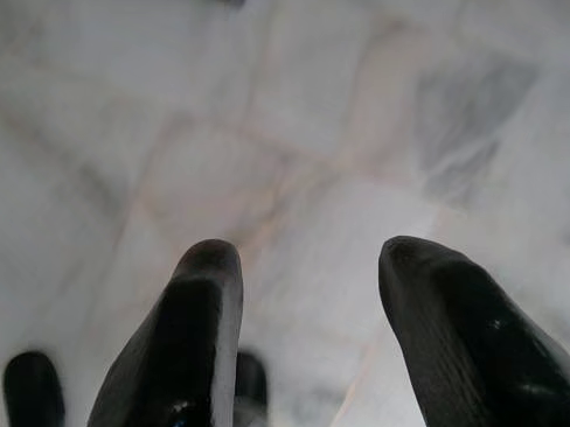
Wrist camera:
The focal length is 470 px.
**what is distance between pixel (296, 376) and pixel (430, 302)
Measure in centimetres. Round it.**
60

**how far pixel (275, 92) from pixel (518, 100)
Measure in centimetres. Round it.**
37

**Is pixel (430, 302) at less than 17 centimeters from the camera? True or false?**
true

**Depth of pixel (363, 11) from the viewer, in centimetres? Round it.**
77

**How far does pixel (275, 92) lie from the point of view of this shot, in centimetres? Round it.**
70

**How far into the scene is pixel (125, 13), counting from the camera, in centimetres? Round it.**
78

